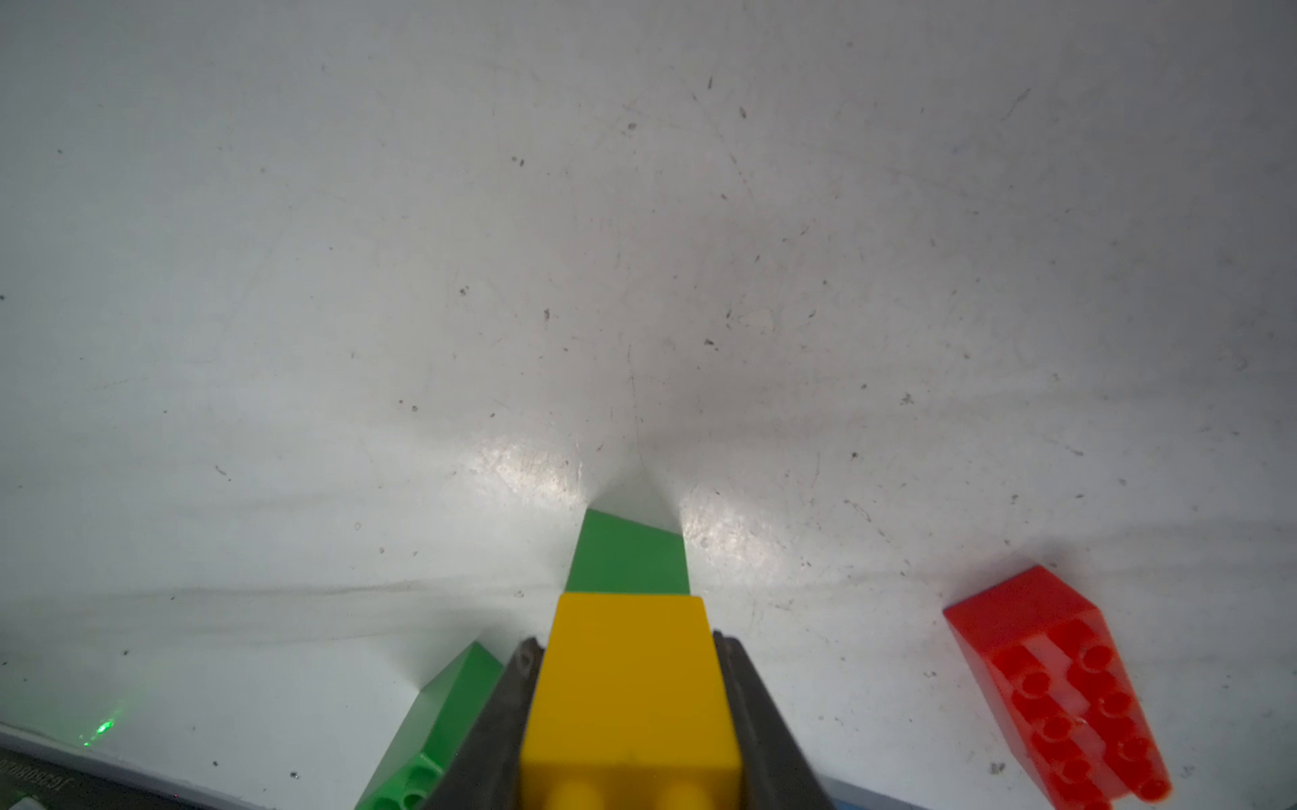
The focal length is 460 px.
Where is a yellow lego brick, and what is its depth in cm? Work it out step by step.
Position in the image: (628, 740)
Opposite edges: (533, 701), (726, 701)
Apparent span = 726 - 533 = 193 px
True span ≈ 3.0 cm
Distance = focal length · true span / apparent span = 460 · 3.0 / 193 = 7.2 cm
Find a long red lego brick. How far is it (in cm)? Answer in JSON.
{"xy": [1033, 634], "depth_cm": 12.4}
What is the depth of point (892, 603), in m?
0.143
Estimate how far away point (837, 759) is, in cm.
15.9
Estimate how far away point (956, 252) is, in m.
0.117
